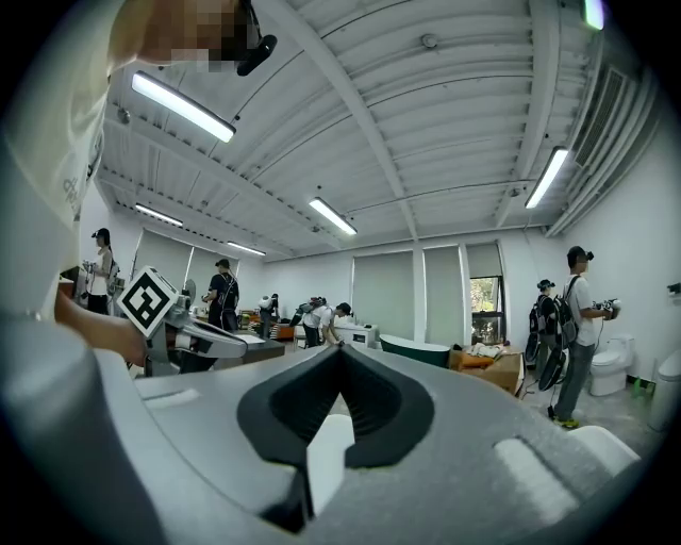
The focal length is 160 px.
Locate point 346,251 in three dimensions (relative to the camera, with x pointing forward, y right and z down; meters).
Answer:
(4.037, 0.120, -0.458)

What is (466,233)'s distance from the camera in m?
2.665

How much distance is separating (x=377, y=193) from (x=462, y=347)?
8.585 ft

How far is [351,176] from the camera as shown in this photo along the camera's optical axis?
1857mm

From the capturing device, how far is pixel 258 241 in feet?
12.711

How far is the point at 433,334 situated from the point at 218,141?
4.348m

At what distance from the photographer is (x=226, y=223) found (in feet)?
10.348

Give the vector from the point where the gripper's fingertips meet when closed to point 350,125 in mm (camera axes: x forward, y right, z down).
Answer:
(1095, 91, -1405)

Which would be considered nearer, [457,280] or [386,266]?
[457,280]

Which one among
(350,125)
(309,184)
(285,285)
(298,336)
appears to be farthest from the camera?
(285,285)

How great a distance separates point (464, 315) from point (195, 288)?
6.319 metres

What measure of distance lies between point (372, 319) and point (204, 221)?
4225mm

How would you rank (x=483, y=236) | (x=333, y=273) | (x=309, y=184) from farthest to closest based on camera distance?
(x=333, y=273)
(x=483, y=236)
(x=309, y=184)

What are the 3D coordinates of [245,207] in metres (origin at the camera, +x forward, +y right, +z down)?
(2.605, -1.780, -1.161)

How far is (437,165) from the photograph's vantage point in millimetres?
1503

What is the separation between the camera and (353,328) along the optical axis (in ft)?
9.707

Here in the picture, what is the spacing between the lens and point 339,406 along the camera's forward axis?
1.483 meters

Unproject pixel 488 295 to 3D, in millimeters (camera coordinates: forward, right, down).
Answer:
(2346, 2726, 474)

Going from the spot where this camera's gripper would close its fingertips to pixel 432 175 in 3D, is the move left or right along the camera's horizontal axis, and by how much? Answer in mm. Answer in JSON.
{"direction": "right", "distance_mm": 1124}

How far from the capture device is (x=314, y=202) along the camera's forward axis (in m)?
1.969

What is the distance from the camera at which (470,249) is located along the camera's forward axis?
261.4cm

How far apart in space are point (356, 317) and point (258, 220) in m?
3.010

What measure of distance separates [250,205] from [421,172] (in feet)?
9.100

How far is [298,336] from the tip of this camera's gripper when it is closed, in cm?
368.8

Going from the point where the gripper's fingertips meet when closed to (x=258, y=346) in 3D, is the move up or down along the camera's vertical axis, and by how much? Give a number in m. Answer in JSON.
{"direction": "down", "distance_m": 0.627}

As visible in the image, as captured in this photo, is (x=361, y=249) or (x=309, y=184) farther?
(x=361, y=249)

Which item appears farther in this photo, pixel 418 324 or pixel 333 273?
pixel 333 273
